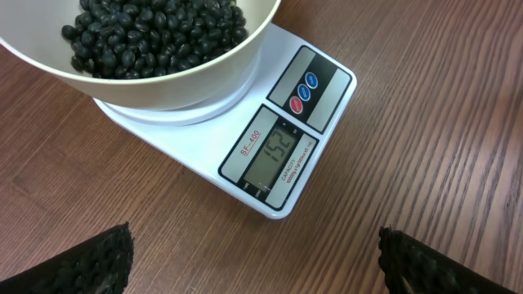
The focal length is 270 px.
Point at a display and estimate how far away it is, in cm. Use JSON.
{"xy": [262, 172], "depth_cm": 20.3}
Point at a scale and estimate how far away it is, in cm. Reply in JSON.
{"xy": [249, 137], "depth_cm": 20.8}
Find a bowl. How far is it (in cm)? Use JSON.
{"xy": [33, 19], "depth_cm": 16.5}
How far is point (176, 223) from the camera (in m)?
0.204
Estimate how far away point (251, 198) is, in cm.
19.6
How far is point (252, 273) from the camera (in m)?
0.198
